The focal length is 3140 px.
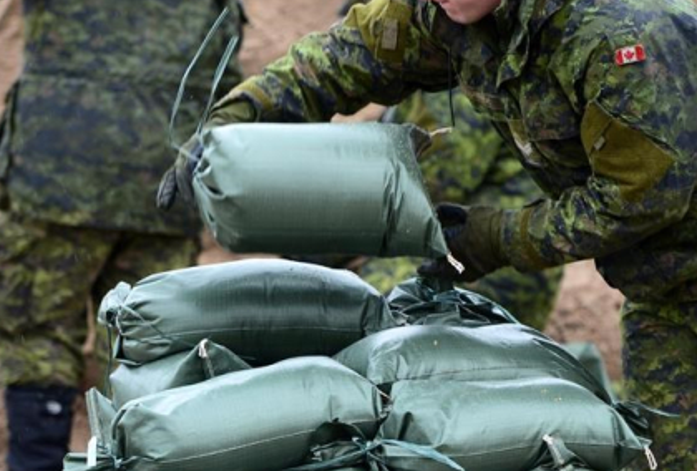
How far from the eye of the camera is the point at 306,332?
7.17m

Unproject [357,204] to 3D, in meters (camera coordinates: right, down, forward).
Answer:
(0.02, -0.07, 6.66)

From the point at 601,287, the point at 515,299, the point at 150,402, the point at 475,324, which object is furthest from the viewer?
the point at 601,287

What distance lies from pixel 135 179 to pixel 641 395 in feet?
9.70

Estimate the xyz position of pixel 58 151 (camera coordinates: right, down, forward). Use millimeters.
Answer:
(-918, -266, 9958)

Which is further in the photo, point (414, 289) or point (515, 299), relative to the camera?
point (515, 299)

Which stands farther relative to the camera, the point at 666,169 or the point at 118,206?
the point at 118,206

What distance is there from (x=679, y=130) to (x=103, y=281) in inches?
169

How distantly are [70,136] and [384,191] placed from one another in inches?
135

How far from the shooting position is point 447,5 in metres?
6.90

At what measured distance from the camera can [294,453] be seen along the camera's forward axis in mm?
6336

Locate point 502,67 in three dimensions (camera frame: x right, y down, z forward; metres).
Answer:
(0.34, -0.37, 6.88)

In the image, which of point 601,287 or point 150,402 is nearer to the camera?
point 150,402

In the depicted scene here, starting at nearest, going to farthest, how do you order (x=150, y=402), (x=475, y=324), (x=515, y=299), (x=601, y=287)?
1. (x=150, y=402)
2. (x=475, y=324)
3. (x=515, y=299)
4. (x=601, y=287)

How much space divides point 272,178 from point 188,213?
3.83m

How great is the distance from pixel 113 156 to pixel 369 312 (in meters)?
2.83

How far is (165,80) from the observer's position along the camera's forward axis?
10.3 m

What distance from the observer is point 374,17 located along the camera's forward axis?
7495 mm

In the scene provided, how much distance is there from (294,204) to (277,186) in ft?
0.22

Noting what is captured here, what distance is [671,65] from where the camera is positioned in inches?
258

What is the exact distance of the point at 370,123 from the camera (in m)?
7.14

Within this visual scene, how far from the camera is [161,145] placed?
10.2 meters

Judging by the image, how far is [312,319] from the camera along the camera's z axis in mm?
7209
